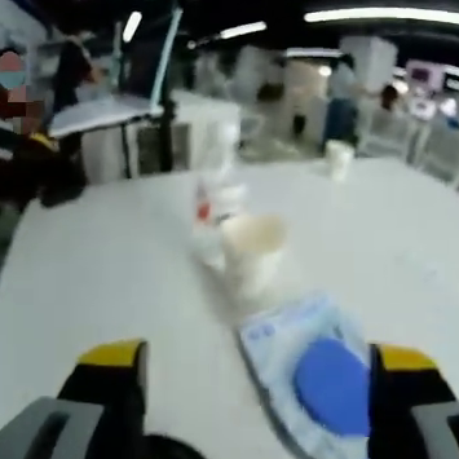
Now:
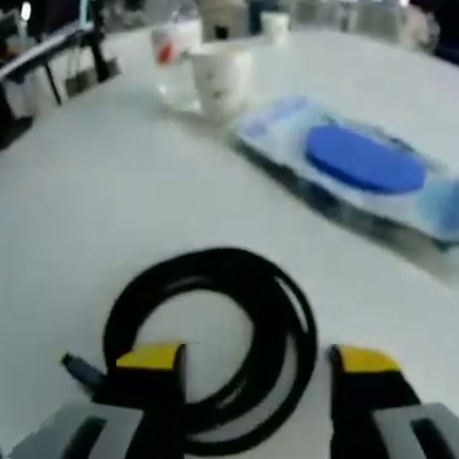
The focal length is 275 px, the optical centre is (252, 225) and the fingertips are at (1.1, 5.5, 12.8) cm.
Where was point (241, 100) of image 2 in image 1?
[261, 287]
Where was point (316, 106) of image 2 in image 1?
[329, 311]
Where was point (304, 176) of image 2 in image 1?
[276, 408]
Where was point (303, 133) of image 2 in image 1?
[302, 348]
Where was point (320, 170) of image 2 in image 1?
[296, 398]
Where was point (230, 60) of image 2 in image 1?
[256, 258]
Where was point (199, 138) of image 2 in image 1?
[211, 317]
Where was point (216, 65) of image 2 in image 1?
[241, 258]
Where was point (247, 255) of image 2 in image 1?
out of view
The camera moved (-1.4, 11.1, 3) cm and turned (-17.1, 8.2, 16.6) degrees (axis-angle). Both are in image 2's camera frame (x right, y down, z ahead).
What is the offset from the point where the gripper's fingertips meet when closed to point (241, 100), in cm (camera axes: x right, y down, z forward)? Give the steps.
In image 1: (261, 287)
Lens distortion: too large to triangulate
Depth ≈ 26.6 cm
Right of the camera ≈ -1.2 cm
Down from the camera ≈ -13.1 cm
Offset = (right, down, depth) - fingertips = (-1.2, -13.1, 26.6) - (1.1, 5.5, 12.8) = (-2.3, -18.6, 13.8) cm
Between the fingers? no
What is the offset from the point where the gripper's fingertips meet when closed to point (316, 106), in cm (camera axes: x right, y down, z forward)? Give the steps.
In image 1: (329, 311)
Lens distortion: too large to triangulate
Depth ≈ 26.6 cm
Right of the camera ≈ 6.7 cm
Down from the camera ≈ -12.6 cm
Offset = (right, down, depth) - fingertips = (6.7, -12.6, 26.6) - (1.1, 5.5, 12.8) = (5.6, -18.1, 13.8) cm
Between the fingers? no
